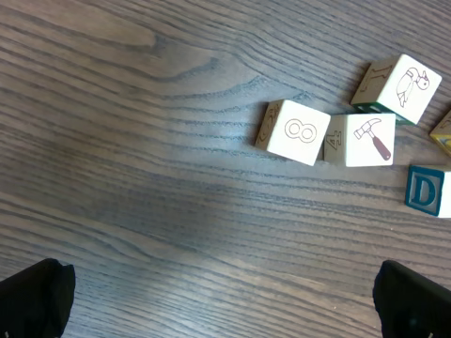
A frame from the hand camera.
Operator: Reading the picture downward from its upper edge, which comes last, the whitish bone cube at pixel (445, 188) or the whitish football cube at pixel (295, 123)?
A. the whitish football cube
B. the whitish bone cube
Robot: B
Operator: To make space for a caption beside the whitish football cube at pixel (295, 123), away from the whitish bone cube at pixel (445, 188), should the image be padded on the left or right edge?
A. left
B. right
Robot: A
Operator: Filling the blank in 'the whitish football cube at pixel (295, 123) is to the ___ of the whitish bone cube at pixel (445, 188)', which word makes it true, right or left?
A. right
B. left
Robot: B
